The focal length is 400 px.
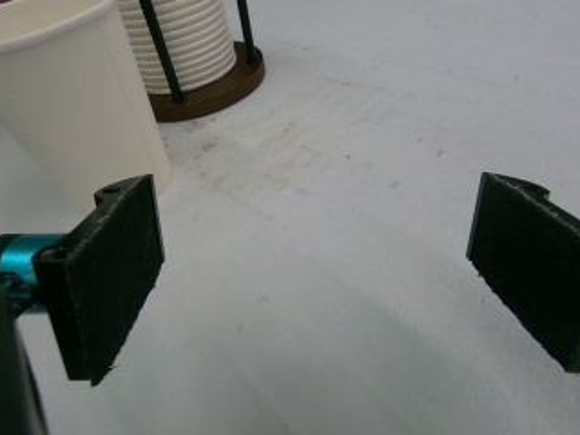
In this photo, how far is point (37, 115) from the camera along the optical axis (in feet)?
0.493

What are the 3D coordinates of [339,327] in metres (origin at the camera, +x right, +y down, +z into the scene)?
(0.017, 0.037, 0.134)

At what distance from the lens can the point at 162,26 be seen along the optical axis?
23.5cm

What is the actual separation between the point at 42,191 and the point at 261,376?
0.591ft

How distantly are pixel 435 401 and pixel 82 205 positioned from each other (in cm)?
17.7

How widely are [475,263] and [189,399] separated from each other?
0.095 metres

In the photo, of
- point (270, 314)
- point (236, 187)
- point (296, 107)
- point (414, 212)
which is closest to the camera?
point (270, 314)

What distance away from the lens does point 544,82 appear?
0.223 metres

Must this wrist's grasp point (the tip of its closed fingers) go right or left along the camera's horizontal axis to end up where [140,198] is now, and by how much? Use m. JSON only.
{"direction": "left", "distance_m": 0.044}

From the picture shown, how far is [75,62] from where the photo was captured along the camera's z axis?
0.476 ft

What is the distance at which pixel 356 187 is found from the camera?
0.184 m

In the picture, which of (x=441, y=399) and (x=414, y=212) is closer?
(x=441, y=399)

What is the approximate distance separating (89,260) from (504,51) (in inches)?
11.03

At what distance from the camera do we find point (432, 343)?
0.408 ft

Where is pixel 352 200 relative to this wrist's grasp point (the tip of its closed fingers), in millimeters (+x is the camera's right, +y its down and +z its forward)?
(21, -14, 66)

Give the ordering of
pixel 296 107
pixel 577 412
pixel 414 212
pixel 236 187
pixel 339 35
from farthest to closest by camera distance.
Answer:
pixel 339 35
pixel 296 107
pixel 236 187
pixel 414 212
pixel 577 412

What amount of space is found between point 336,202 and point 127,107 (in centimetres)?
10.1

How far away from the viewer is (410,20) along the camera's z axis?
32.2 cm

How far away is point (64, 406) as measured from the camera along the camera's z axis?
129 millimetres

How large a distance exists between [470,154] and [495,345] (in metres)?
0.098

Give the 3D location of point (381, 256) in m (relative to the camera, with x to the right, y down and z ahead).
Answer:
(0.035, 0.015, 0.153)

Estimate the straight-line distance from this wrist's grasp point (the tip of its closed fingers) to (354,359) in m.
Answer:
0.043

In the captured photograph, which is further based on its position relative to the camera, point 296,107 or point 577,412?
point 296,107

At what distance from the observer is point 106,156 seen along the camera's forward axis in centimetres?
17.4

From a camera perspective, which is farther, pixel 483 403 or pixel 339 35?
pixel 339 35

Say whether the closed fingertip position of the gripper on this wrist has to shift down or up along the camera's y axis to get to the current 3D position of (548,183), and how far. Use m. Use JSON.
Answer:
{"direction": "up", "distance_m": 0.020}

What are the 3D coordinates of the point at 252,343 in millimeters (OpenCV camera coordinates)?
(-13, 43, 135)
